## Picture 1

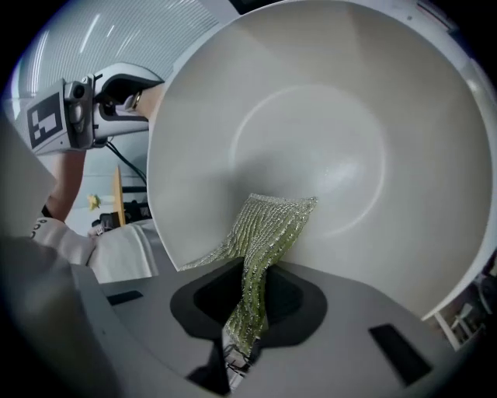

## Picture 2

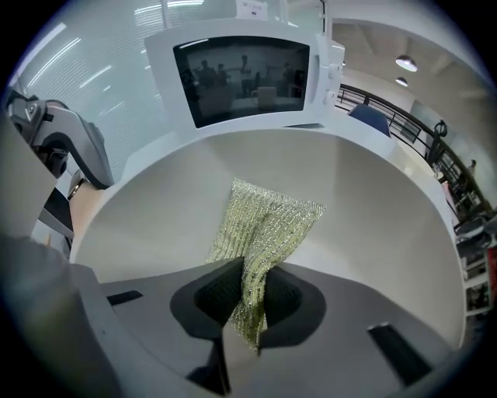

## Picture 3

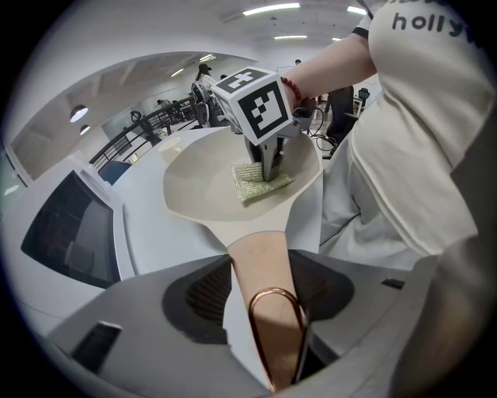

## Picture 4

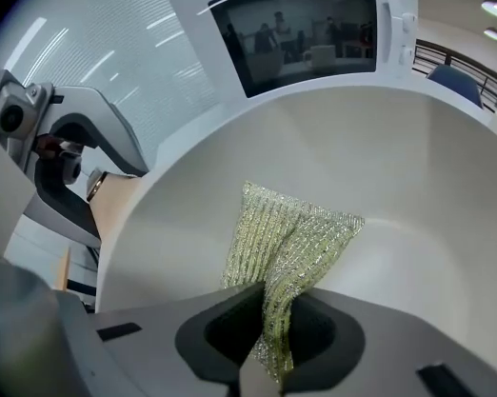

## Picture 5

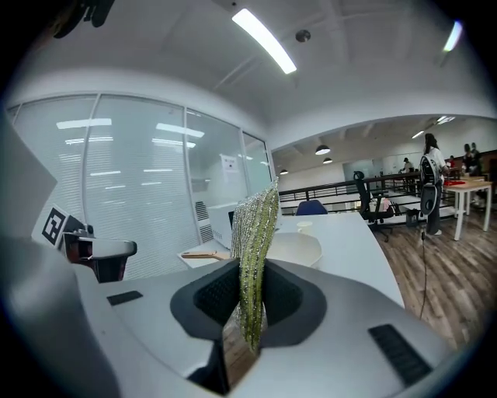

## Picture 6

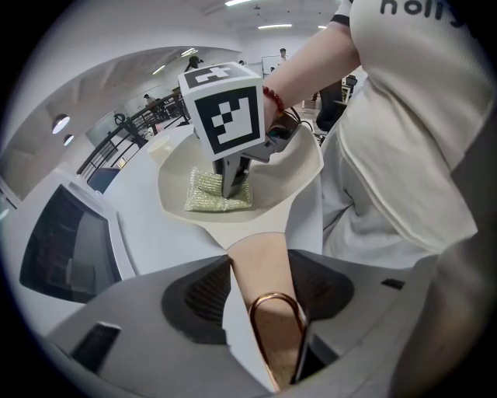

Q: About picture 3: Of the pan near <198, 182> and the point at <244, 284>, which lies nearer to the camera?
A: the point at <244, 284>
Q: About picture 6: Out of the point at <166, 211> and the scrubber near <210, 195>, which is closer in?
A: the point at <166, 211>
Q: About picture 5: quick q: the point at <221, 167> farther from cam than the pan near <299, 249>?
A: yes
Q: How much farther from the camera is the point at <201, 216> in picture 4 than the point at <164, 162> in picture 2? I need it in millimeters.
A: 26 mm
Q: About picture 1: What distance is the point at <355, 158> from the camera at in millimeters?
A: roughly 91 mm
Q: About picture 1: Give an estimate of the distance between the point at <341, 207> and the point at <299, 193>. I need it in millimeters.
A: roughly 46 mm
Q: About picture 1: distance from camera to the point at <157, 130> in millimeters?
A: roughly 102 mm
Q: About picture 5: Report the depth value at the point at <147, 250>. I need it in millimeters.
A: roughly 832 mm
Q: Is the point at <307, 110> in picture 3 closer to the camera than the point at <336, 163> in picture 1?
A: no
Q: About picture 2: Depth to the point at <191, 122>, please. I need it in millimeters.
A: roughly 199 mm
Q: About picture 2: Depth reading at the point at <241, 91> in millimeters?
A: roughly 184 mm
